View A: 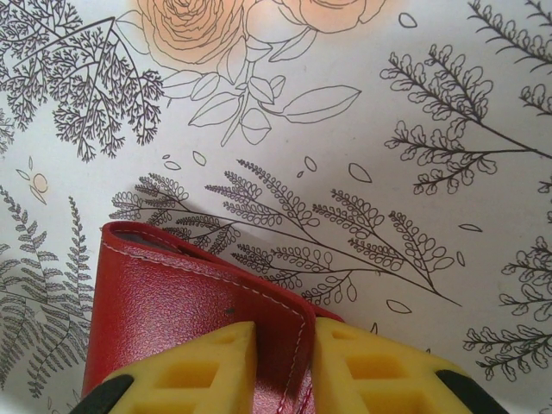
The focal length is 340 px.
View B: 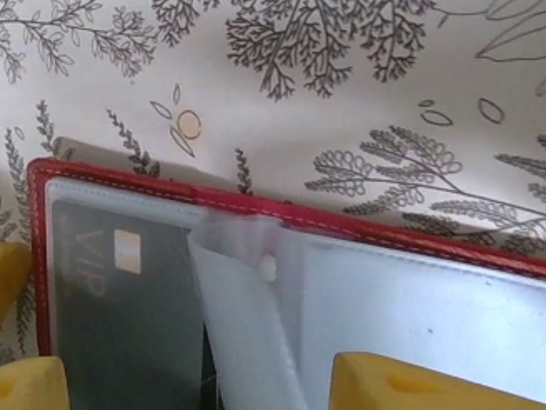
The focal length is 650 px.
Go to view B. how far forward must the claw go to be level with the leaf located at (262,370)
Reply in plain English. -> 4.1 cm.
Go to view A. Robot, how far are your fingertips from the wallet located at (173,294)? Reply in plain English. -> 3.3 cm from the fingertips.
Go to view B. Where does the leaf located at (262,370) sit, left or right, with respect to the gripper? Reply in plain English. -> Easy: right.
